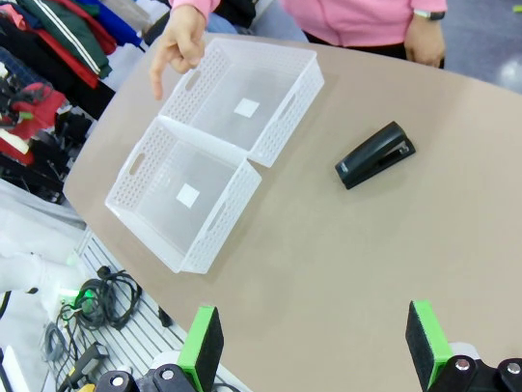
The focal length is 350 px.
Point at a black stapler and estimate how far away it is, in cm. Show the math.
Position in the image: (389, 147)
Endpoints: (338, 173), (405, 136)
Span in pixels = √((405 − 338)² + (173 − 136)²) = 77 px
True span ≈ 10.9 cm
Distance = focal length × true span / span in pixels = 350 × 10.9 / 77 = 49.5 cm
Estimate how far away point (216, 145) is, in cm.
58.2
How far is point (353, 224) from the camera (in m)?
0.505
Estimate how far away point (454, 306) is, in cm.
41.2
